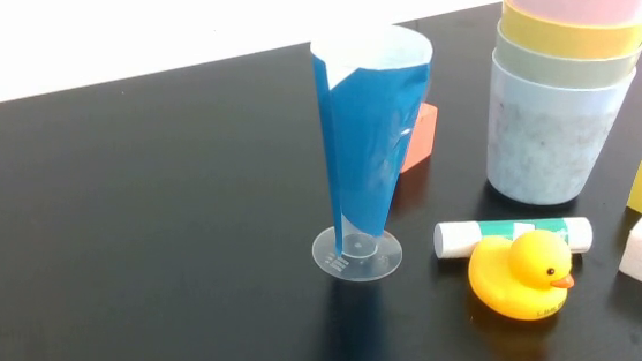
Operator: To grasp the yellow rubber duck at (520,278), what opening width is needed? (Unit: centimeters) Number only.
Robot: 4.9
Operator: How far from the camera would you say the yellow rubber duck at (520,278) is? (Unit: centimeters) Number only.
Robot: 35.7
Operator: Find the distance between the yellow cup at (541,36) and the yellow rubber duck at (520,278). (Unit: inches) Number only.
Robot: 5.2
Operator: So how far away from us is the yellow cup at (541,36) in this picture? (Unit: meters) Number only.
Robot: 0.380
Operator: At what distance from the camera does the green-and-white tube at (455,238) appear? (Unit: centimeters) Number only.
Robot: 39.5
